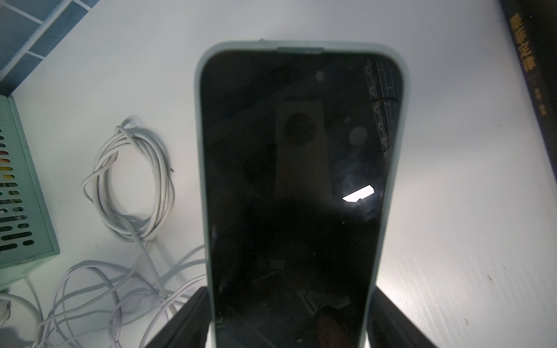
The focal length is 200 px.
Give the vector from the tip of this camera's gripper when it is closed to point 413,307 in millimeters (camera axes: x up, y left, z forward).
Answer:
(-49, -111, 68)

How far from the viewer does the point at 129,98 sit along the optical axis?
0.254m

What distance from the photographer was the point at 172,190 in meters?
0.235

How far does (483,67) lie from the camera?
5.84 inches

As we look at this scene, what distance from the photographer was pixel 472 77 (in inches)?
5.91

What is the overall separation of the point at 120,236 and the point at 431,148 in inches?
14.42

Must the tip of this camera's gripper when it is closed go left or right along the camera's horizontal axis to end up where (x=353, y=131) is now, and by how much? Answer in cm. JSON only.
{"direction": "right", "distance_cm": 2.4}

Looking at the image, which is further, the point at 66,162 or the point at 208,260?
the point at 66,162

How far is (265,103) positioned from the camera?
67 millimetres

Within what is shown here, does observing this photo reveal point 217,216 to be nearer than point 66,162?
Yes

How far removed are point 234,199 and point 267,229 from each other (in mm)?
16

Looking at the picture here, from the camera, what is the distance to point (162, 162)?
0.235m

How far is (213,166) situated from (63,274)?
0.407 meters

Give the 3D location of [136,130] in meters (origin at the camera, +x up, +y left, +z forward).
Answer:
(0.058, 0.186, 0.252)

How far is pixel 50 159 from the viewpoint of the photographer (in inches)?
11.89

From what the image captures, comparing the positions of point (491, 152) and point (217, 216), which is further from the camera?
point (491, 152)

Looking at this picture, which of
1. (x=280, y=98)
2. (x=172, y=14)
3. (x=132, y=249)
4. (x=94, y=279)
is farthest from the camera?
(x=94, y=279)

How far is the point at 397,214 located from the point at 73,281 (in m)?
0.444

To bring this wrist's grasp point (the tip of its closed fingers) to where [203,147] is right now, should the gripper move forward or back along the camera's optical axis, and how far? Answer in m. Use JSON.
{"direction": "back", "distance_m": 0.024}

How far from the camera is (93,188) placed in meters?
0.274

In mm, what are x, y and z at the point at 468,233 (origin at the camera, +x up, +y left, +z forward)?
(-39, -146, 152)

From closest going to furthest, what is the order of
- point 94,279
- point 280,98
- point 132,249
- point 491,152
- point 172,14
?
1. point 280,98
2. point 491,152
3. point 172,14
4. point 132,249
5. point 94,279

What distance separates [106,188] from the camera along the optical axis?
0.879 ft

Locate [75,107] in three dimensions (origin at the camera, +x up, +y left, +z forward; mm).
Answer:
(98, 299, 285)

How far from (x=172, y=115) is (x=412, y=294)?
298 mm

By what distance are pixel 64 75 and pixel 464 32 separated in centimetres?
48.6

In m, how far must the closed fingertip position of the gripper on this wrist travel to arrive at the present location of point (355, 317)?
0.034
